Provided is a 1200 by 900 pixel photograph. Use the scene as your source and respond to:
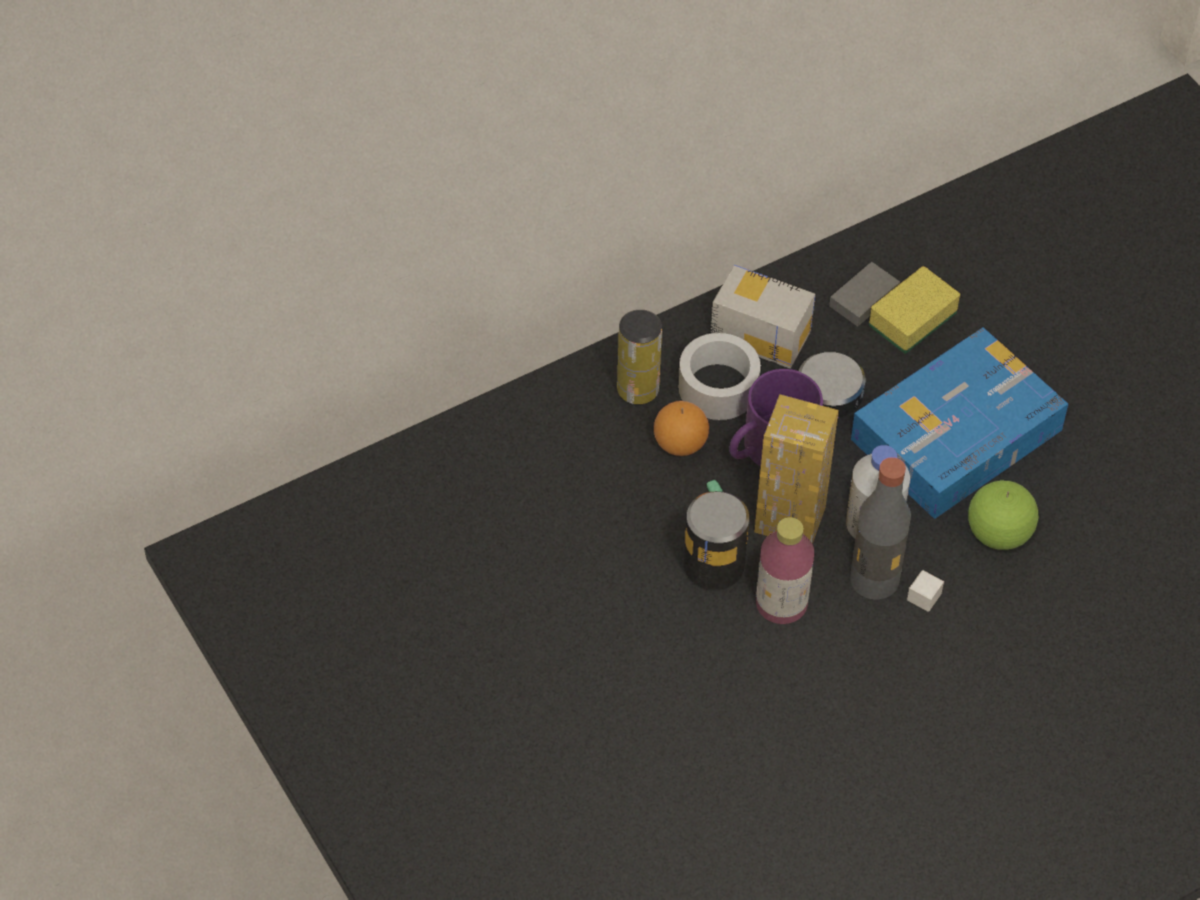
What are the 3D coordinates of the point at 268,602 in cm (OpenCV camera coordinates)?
(-39.8, 18.3, 350.4)

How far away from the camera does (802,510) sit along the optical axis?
137.91 inches

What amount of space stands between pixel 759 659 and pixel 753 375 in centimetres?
39.0

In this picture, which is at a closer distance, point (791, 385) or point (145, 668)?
point (791, 385)

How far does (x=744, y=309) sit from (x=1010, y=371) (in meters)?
0.342

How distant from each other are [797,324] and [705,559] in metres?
0.370

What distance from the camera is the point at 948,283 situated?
12.492 ft

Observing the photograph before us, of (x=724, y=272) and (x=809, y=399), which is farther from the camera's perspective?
(x=724, y=272)

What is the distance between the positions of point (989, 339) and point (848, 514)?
1.027 feet

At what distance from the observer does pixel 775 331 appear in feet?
12.061

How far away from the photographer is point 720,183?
16.324 feet

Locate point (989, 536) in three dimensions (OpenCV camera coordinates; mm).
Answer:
(470, 104, 3519)

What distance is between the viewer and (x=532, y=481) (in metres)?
3.613

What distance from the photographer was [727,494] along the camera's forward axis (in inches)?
136.67

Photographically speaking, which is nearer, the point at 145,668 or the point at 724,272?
the point at 145,668

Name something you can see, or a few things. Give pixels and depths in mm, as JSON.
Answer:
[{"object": "can", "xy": [639, 356], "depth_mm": 3600}, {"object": "box", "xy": [795, 465], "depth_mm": 3436}]

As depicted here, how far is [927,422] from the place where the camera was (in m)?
3.603

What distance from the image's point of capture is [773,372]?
360.3cm
